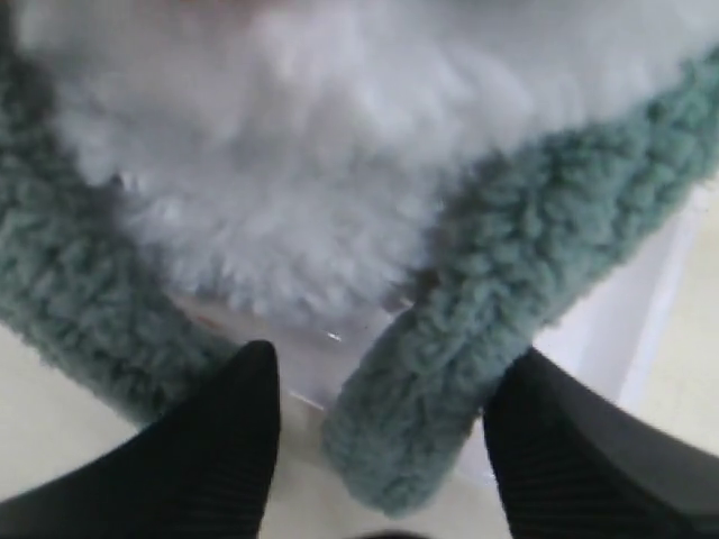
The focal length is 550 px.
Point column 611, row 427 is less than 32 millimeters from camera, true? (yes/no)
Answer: No.
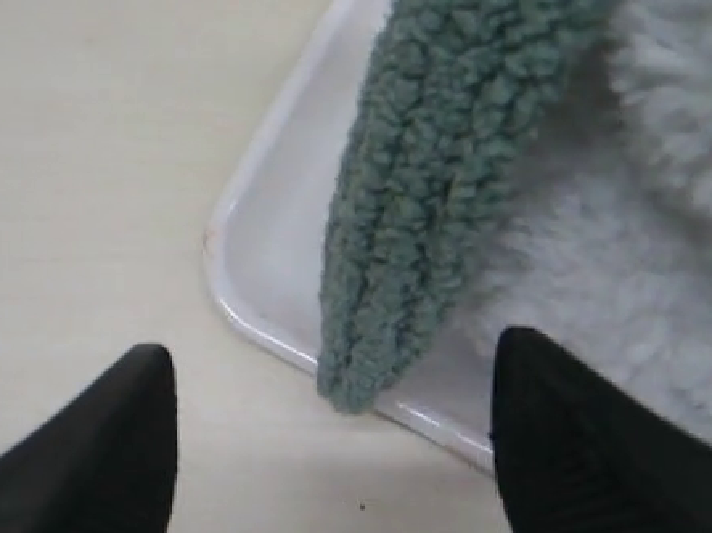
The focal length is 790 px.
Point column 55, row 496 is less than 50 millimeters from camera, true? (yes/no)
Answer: No.
